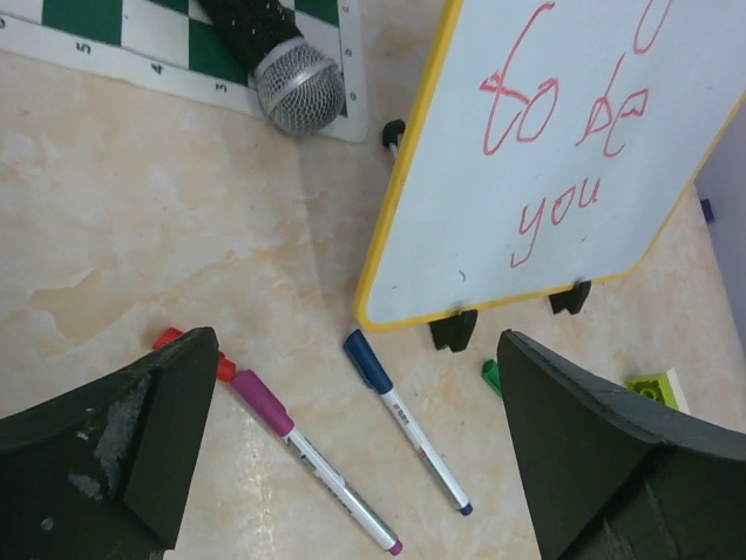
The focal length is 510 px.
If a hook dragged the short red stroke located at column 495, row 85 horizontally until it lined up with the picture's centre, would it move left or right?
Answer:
Left
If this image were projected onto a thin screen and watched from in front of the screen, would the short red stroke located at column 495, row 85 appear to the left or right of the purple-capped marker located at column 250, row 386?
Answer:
Right
